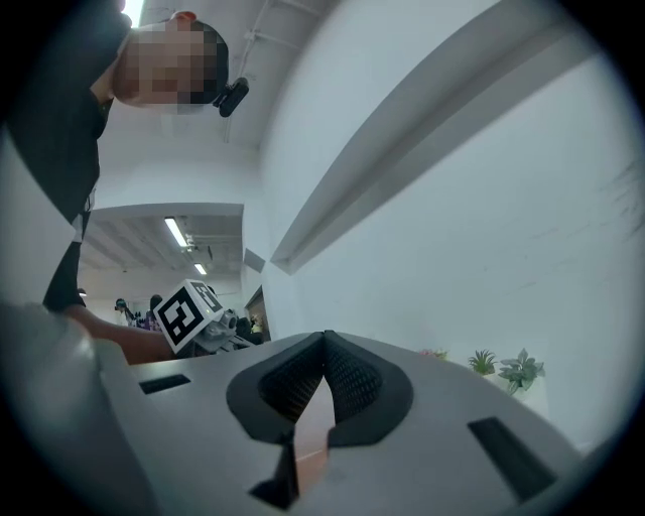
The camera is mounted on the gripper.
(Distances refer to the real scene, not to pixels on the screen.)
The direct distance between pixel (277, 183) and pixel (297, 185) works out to 39.6 centimetres.
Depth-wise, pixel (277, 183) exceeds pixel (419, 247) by 60.9 centimetres.
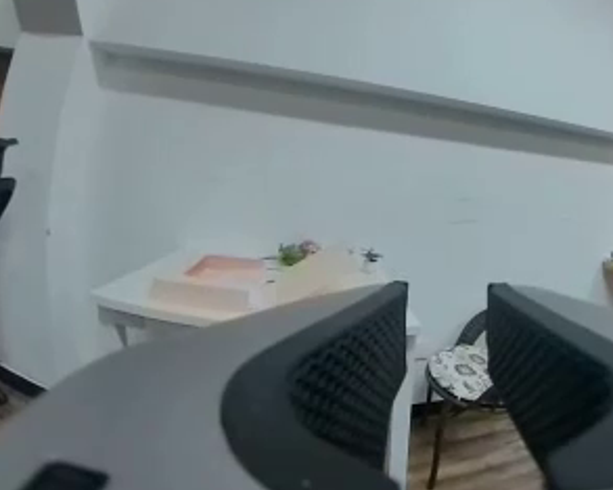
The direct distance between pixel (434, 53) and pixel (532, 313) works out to 130.9 centimetres.
